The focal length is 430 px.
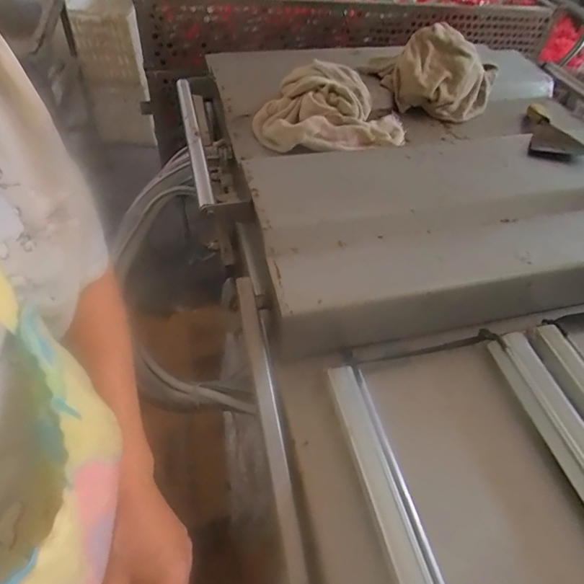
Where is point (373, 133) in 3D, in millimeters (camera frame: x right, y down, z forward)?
(134, -262, 700)

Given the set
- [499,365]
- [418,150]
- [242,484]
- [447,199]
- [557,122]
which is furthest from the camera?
[242,484]

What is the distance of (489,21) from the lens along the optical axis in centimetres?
120.0

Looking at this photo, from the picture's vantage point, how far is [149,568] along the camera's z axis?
304mm

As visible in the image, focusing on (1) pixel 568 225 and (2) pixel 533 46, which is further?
(2) pixel 533 46

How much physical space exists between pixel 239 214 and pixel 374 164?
0.723 ft

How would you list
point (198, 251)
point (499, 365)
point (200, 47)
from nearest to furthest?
point (499, 365) → point (200, 47) → point (198, 251)

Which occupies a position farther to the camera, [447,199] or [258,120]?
[258,120]

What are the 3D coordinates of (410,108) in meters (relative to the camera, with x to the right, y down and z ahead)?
(0.221, -0.342, 0.792)

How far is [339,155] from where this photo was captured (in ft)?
2.141

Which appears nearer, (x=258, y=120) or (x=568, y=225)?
(x=568, y=225)

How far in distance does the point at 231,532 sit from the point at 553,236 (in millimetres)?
974

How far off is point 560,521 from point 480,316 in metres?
0.250

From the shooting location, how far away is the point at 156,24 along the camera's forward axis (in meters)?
0.966

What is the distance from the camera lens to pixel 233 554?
1033 mm

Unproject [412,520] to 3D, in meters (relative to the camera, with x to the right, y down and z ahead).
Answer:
(0.116, 0.220, 0.408)

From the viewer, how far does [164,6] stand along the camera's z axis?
3.096 ft

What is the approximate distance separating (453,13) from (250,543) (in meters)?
1.488

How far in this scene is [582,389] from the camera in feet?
1.578

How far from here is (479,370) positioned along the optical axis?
51.7cm

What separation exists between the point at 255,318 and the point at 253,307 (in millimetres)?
15

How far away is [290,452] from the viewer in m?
0.480

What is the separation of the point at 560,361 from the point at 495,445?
0.129 metres
